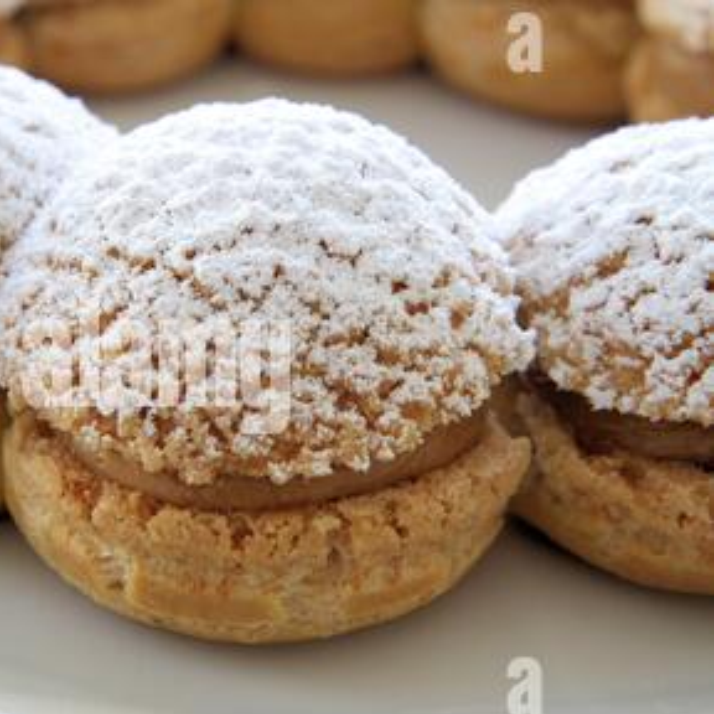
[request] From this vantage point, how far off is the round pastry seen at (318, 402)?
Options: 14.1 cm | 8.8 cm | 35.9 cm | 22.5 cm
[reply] 22.5 cm
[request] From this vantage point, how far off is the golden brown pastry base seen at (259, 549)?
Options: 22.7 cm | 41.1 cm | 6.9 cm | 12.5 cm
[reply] 22.7 cm
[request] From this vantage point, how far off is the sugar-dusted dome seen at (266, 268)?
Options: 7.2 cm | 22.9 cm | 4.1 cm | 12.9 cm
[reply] 22.9 cm
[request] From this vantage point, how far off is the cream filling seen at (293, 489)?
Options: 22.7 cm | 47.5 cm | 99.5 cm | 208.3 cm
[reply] 22.7 cm
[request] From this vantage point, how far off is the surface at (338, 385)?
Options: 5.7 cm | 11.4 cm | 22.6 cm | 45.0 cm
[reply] 22.6 cm
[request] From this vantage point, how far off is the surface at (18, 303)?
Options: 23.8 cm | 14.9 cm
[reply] 23.8 cm
